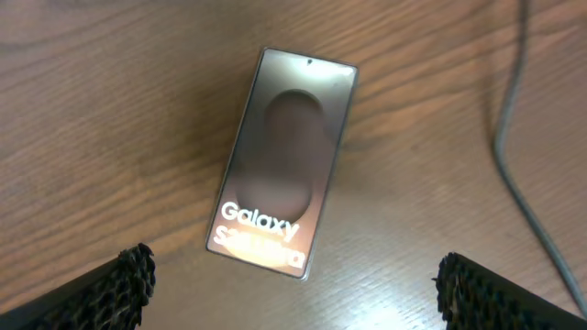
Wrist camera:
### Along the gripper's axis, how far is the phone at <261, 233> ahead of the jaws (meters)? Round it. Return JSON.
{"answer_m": 0.10}

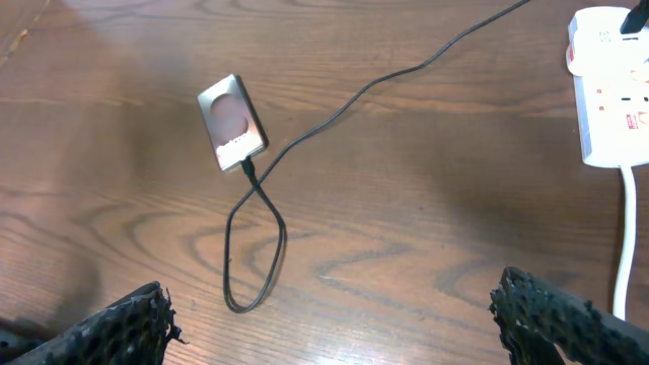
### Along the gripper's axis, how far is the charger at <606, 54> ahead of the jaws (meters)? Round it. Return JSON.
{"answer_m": 0.29}

